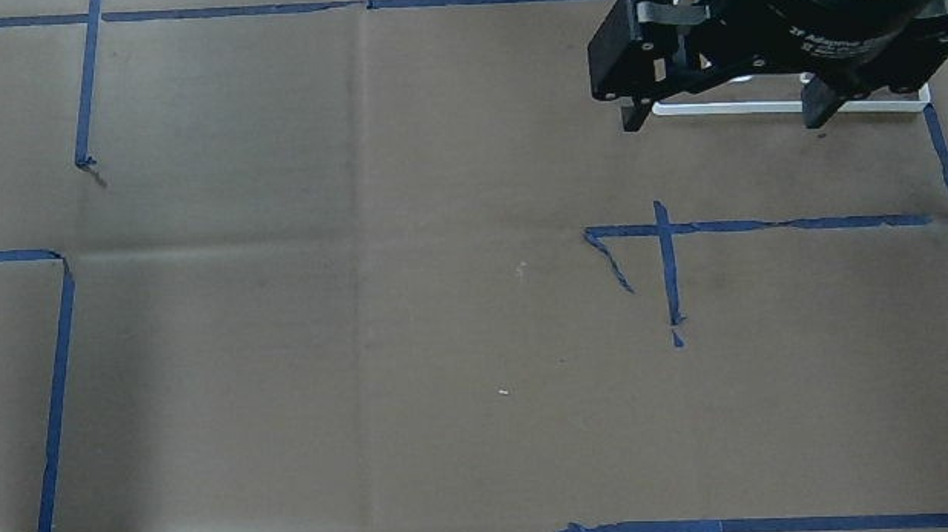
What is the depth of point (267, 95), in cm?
94.5
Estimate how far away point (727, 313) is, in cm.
84.1
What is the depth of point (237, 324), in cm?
86.0
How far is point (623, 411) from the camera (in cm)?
81.3
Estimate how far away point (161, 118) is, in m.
0.946
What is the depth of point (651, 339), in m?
0.834
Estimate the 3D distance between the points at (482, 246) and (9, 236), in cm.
39.6
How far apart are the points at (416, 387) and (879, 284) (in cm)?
37.4
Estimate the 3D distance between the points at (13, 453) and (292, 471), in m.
0.218
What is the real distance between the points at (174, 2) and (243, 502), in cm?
46.9
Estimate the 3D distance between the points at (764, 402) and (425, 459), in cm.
26.1
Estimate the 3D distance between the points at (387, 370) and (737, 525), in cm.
27.9
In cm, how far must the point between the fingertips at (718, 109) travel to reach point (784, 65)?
12.3
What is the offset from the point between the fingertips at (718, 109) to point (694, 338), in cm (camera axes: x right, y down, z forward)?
8.3, 13.8, 28.9
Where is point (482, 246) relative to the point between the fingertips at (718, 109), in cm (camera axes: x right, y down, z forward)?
-7.7, 6.6, 32.8
